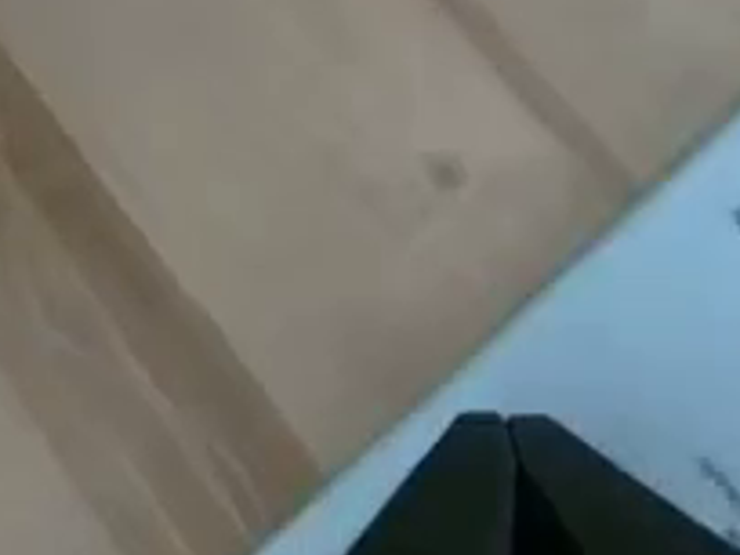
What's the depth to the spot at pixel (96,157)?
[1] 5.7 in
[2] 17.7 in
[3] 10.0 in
1
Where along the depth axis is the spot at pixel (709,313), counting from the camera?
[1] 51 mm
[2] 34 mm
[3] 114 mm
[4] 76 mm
3
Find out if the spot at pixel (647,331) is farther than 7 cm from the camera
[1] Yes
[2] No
1
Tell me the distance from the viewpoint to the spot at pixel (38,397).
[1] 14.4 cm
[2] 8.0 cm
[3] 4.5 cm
1
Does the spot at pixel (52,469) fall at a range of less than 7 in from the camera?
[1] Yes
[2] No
1
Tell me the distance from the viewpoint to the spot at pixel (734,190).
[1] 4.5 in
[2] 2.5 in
1
